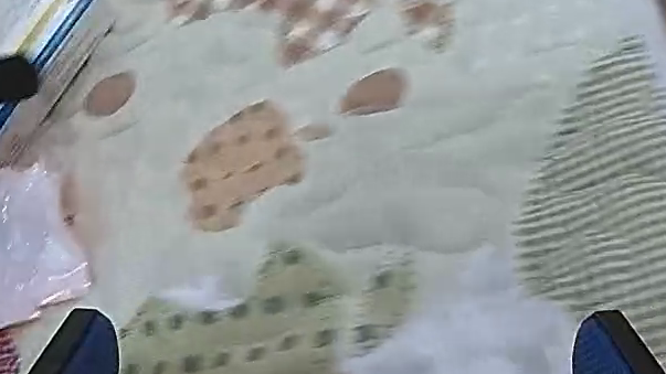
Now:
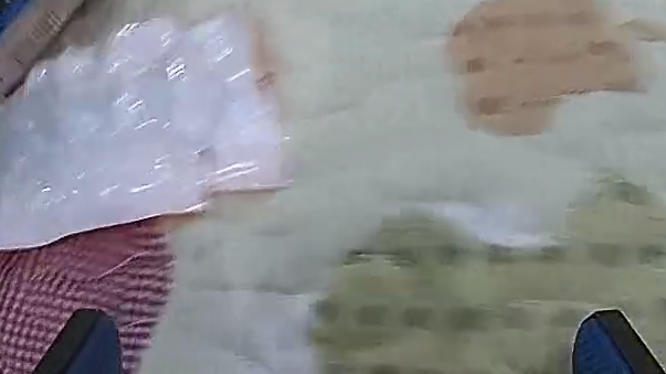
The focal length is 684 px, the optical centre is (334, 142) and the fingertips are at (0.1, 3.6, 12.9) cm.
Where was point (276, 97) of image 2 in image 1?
[76, 231]
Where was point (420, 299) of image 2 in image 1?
[160, 355]
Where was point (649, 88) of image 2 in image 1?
[316, 176]
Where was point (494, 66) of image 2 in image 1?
[212, 182]
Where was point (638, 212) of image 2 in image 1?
[304, 269]
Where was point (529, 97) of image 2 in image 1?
[233, 200]
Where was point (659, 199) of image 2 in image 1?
[320, 257]
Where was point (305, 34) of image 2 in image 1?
[94, 181]
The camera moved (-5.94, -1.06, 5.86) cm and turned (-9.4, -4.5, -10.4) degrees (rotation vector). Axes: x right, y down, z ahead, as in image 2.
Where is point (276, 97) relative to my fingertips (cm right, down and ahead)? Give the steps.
In image 1: (76, 231)
Lens distortion: too large to triangulate
Depth ~ 18.1 cm
Right of the camera = (x - centre x) * depth / focal length = (276 - 334) * 18.1 / 684 = -1.5 cm
Down from the camera = (y - centre y) * depth / focal length = (97 - 142) * 18.1 / 684 = -1.2 cm
Offset = (right, down, depth) - fingertips = (-1.5, -1.2, 18.1) - (0.1, 3.6, 12.9) = (-1.6, -4.8, 5.2) cm
Is that point where the fingertips would close? no
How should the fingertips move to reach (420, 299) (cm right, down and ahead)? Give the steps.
In image 1: (160, 355)
Lens distortion: too large to triangulate
Depth ~ 13.6 cm
Right of the camera = (x - centre x) * depth / focal length = (420 - 334) * 13.6 / 684 = 1.7 cm
Down from the camera = (y - centre y) * depth / focal length = (299 - 142) * 13.6 / 684 = 3.1 cm
Offset = (right, down, depth) - fingertips = (1.7, 3.1, 13.6) - (0.1, 3.6, 12.9) = (1.6, -0.5, 0.7) cm
Is that point where the fingertips would close? maybe
